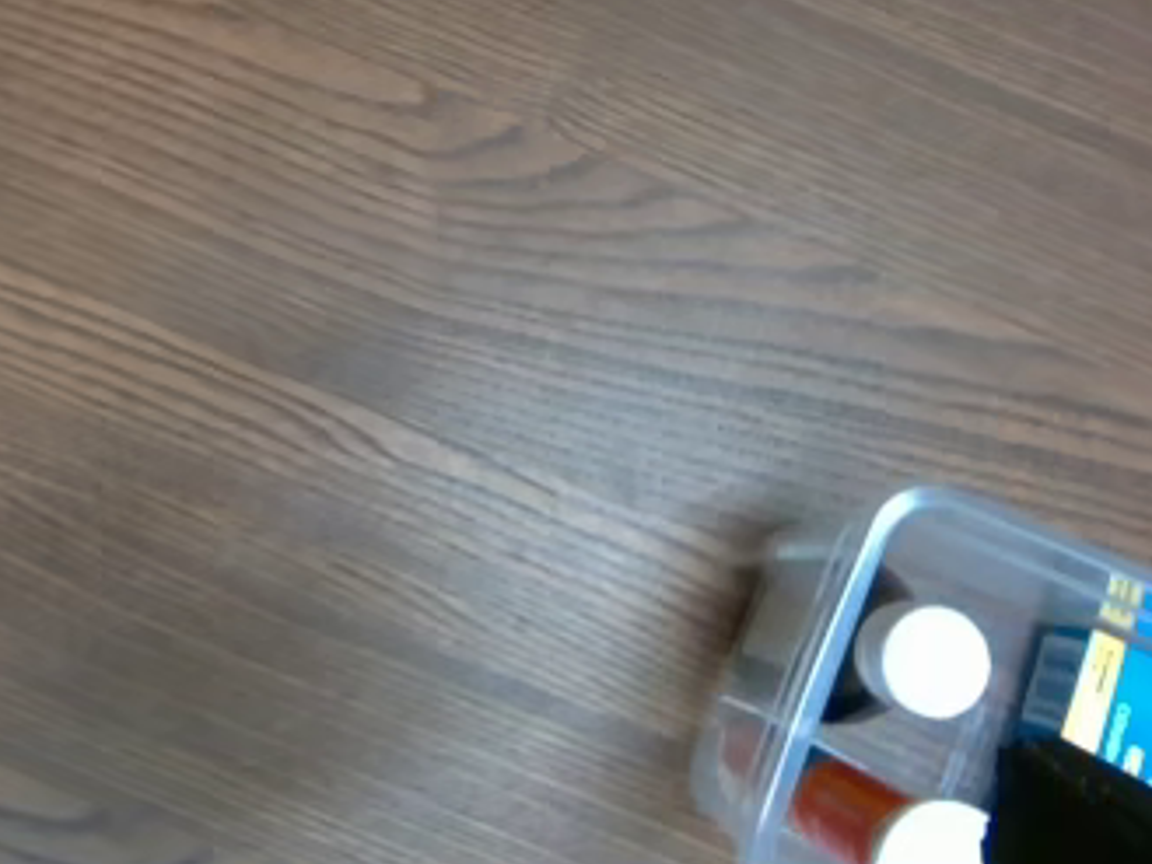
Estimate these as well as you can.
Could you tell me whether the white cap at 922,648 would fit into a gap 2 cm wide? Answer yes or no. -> no
